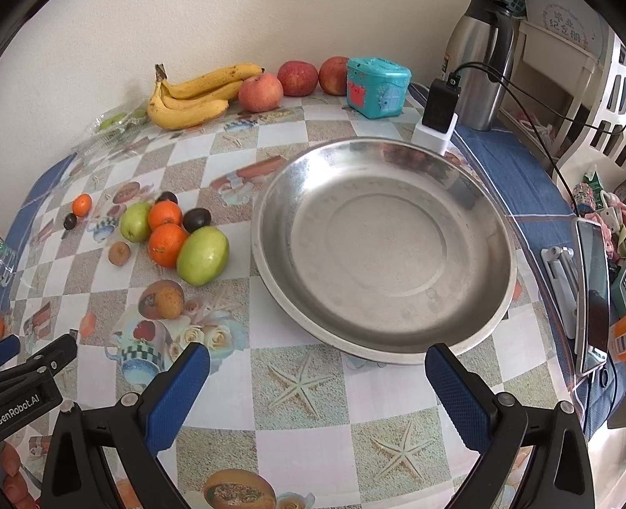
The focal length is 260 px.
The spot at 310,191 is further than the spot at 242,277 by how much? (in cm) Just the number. 4.4
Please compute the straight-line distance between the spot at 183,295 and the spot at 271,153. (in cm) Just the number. 19.8
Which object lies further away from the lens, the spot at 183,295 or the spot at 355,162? spot at 355,162
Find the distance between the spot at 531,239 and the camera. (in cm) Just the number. 22.5
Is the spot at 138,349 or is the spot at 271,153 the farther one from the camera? spot at 271,153
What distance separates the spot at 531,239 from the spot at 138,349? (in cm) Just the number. 43.2
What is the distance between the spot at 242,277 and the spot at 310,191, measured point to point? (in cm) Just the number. 11.0
